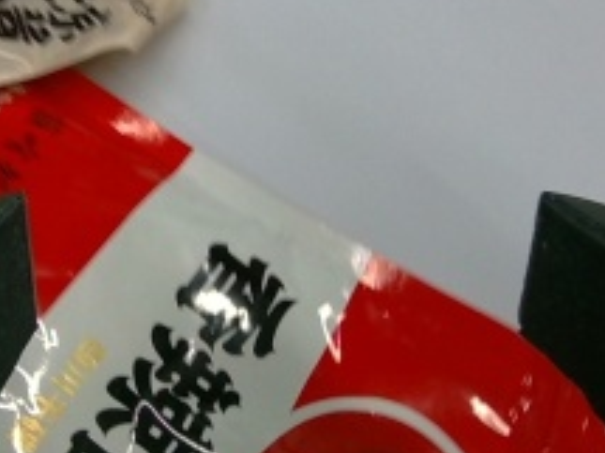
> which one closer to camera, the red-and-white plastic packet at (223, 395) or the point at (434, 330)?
red-and-white plastic packet at (223, 395)
